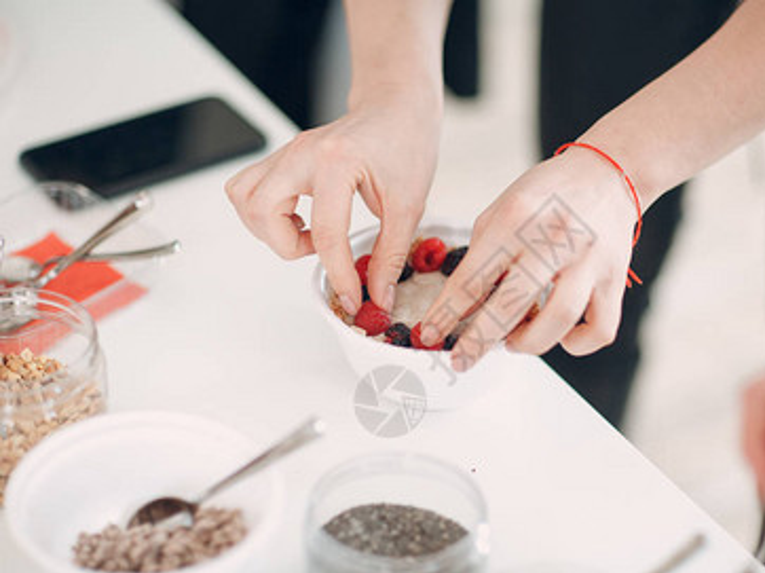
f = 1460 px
Tell me how much more distant the surface at (x=696, y=151) is than the metal spoon seen at (x=254, y=466). In metres, please.
0.124 m

Tell me how much more distant the black smartphone seen at (x=146, y=146) is than the red string bracelet seen at (x=630, y=189). In metres, please.
0.169 m

Tell me how much more distant the surface at (x=632, y=43) is than the surface at (x=140, y=299). In metres, please.
0.174 m

Find the depth of the surface at (x=596, y=500). In metres, please.
0.732 m

what is distance between the surface at (x=140, y=299) and the black smartphone seen at (x=146, y=146)
In metres, please.
0.140 m

